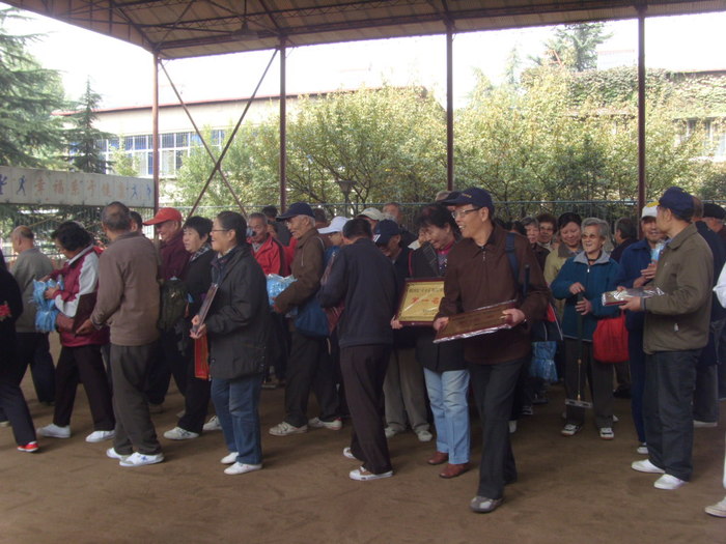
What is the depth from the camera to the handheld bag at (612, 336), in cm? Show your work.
Edge pixels: (610, 317), (610, 363)
True size across the view ≈ 32.1 cm
Size in pixels = 363 − 317 = 46 px
Focal length ≈ 750 px
Depth = focal length × true size / size in pixels = 750 × 32.1 / 46 = 523.4 cm
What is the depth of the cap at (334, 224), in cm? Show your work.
Edge pixels: (321, 234), (345, 217)
True size across the view ≈ 21.3 cm
Size in pixels = √((345 − 321)² + (234 − 217)²) = 29 px
Depth = focal length × true size / size in pixels = 750 × 21.3 / 29 = 550.9 cm
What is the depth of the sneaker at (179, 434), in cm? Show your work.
Edge pixels: (164, 433), (199, 434)
True size across the view ≈ 24.8 cm
Size in pixels = √((199 − 164)² + (434 − 433)²) = 35 px
Depth = focal length × true size / size in pixels = 750 × 24.8 / 35 = 531.4 cm
